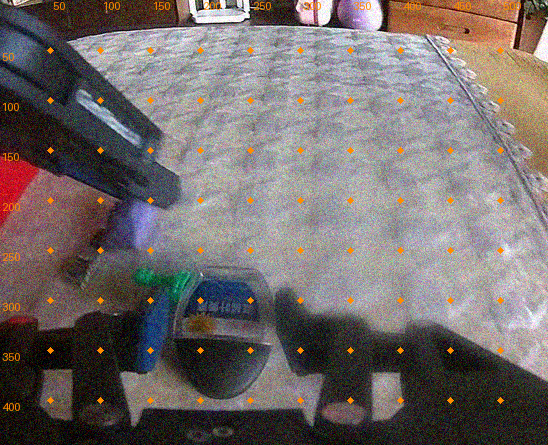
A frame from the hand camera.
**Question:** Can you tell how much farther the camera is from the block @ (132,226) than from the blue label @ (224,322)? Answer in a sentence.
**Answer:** With the blue label @ (224,322) set to zero depth, the block @ (132,226) sits at 5.3 centimeters.

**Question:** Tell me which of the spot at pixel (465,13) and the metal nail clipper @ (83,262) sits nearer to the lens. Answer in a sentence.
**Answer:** Comparing how far the spot at pixel (465,13) and the metal nail clipper @ (83,262) are from the camera, the nearer is the metal nail clipper @ (83,262).

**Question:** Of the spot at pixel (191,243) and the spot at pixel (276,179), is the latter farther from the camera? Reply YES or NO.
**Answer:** YES.

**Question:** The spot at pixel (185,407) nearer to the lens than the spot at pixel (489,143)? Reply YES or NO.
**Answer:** YES.

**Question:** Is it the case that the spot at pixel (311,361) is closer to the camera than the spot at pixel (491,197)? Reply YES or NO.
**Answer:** YES.

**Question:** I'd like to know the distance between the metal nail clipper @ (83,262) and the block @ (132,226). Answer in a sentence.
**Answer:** A straight line from the metal nail clipper @ (83,262) to the block @ (132,226) would be 3.6 centimeters long.

